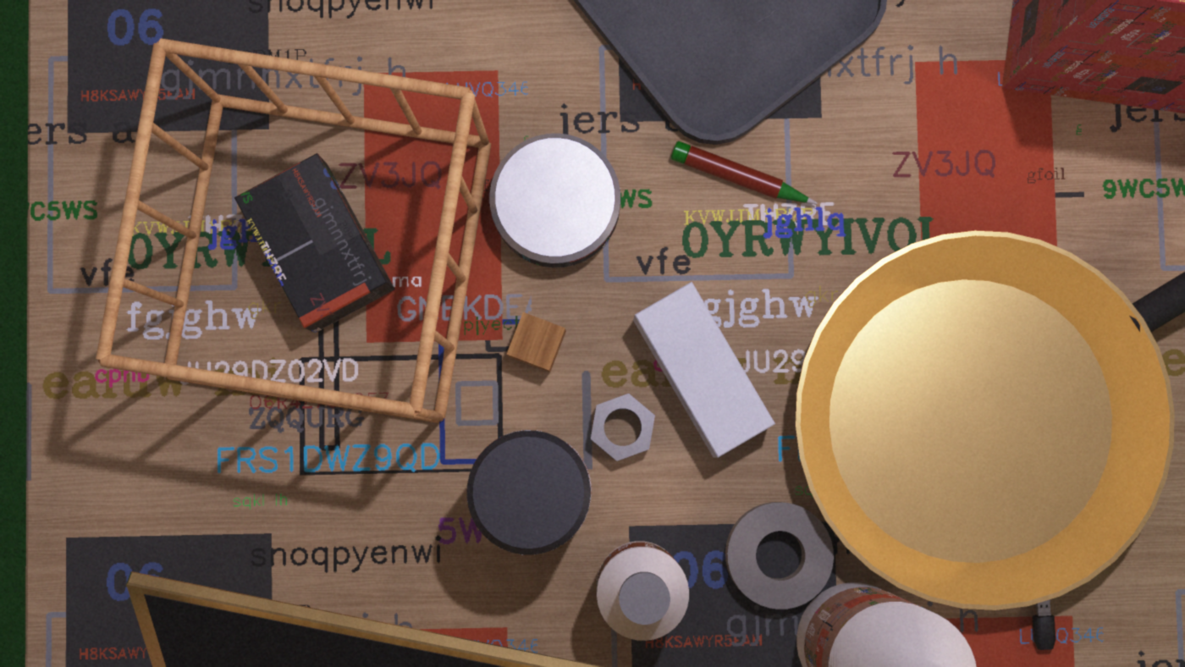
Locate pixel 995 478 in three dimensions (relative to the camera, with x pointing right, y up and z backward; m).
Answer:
(0.264, -0.095, -1.101)

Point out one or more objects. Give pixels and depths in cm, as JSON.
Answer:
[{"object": "can", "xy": [529, 492], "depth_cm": 99.6}, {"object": "plug", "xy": [1044, 626], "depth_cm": 108.8}]

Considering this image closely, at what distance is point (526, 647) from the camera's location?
1098 mm

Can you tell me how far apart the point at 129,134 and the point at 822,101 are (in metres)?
0.464

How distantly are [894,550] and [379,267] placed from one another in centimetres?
37.9

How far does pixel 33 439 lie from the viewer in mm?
1109

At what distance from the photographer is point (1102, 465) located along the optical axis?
1.102m

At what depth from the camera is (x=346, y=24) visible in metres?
1.129

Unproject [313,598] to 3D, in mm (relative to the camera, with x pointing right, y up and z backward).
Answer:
(-183, -174, -1100)

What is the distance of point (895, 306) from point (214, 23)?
493 millimetres

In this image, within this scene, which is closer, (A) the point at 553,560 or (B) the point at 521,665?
(B) the point at 521,665

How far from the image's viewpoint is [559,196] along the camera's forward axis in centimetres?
108.5

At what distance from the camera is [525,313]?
3.559 ft

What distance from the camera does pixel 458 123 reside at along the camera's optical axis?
96.5cm

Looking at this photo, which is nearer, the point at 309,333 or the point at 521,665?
the point at 521,665

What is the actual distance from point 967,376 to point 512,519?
12.82 inches

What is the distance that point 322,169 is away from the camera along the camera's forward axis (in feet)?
3.530
